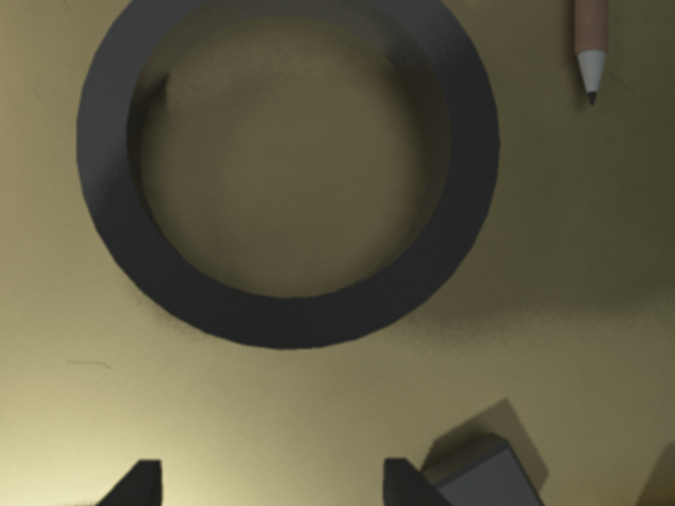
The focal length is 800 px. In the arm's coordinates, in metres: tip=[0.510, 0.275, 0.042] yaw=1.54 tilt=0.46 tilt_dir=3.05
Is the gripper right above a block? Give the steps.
Block: pixel (492, 491)
Where the gripper would land: (264, 415)
Gap right in the image ≈ 0.051 m
Gap up in the image ≈ -0.015 m
Image right, in the arm's axes = (cos(yaw), sin(yaw)) = (cos(1.54), sin(1.54)) = (0.031, 1.000)
Image up, in the arm's axes = (-sin(yaw), cos(yaw)) = (-1.000, 0.031)
Move = gap right × image right + gap up × image up = 0.051 × (0.031, 1.000) + (-0.015) × (-1.000, 0.031) = (0.017, 0.051) m
Target = tip + move = (0.510, 0.275) + (0.017, 0.051) = (0.527, 0.326) m
Distance to move = √(0.017² + 0.051²) = 0.054 m
Lined up (within 0.02 m)? 0.054 ≥ 0.02, so no
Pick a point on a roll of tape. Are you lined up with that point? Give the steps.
Roll of tape: pixel (341, 2)
Where the gripper would land: (264, 415)
Gap right in the image ≈ 0.019 m
Gap up in the image ≈ 0.102 m
Image right, in the arm's axes = (cos(yaw), sin(yaw)) = (cos(1.54), sin(1.54)) = (0.031, 1.000)
Image up, in the arm's axes = (-sin(yaw), cos(yaw)) = (-1.000, 0.031)
Move = gap right × image right + gap up × image up = 0.019 × (0.031, 1.000) + 0.102 × (-1.000, 0.031) = (-0.101, 0.022) m
Target = tip + move = (0.510, 0.275) + (-0.101, 0.022) = (0.409, 0.297) m
Distance to move = √((-0.101)² + 0.022²) = 0.103 m
Lined up (within 0.02 m)? 0.103 ≥ 0.02, so no
